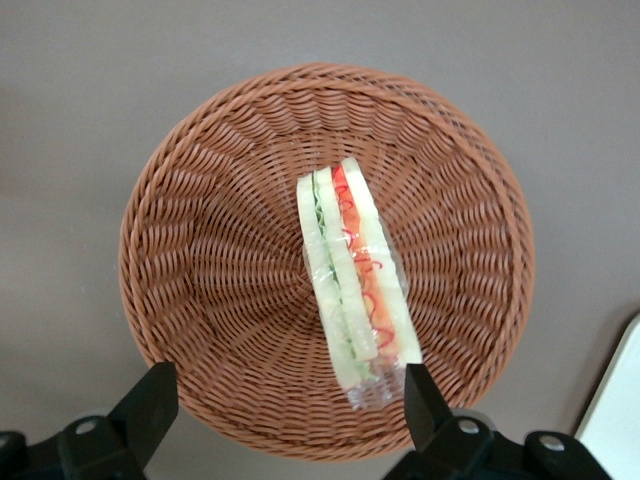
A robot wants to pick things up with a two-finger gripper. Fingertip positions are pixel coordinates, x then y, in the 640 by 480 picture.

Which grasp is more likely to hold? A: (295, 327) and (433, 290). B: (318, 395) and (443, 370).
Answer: A

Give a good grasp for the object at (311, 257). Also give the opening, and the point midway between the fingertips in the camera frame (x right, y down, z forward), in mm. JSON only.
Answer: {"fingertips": [[300, 322], [421, 274]], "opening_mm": 76, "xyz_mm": [22, 31, 228]}

